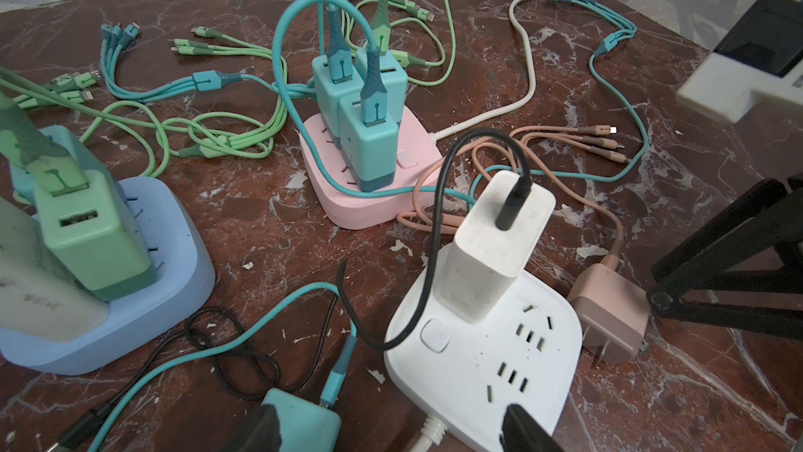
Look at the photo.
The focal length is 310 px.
Input: Estimate how much forward motion is left before the fingertips come level with the blue socket block seen at (167,292).
Output: About 0.083 meters.
Input: Please report the distance between the fingertips and the loose teal plug seen at (303,444).
Output: About 0.075 meters.
Input: Is the pink socket block seen at (353,211) to your left, gripper-wise? True or false?
Output: True.
Input: How far is the fingertip position from the white socket block seen at (481,354)?
Output: About 0.088 meters.
Input: The blue socket block seen at (167,292): left or right of the hand?
Output: Left.
Input: How far forward until the jaws are level with the pink socket block seen at (353,211)?
Output: About 0.141 meters.
